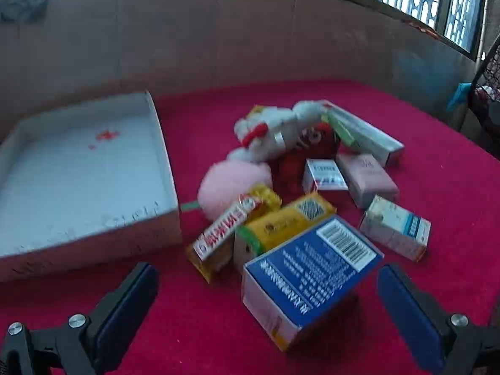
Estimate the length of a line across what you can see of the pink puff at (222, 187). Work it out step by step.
Physical span: about 7.6 cm
Edges: (198, 201), (264, 163)
Span in the image = sqrt((264 - 198)^2 + (201 - 163)^2) = 76 px
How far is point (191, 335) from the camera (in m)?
0.161
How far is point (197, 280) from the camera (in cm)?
19.8
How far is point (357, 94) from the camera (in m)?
0.641
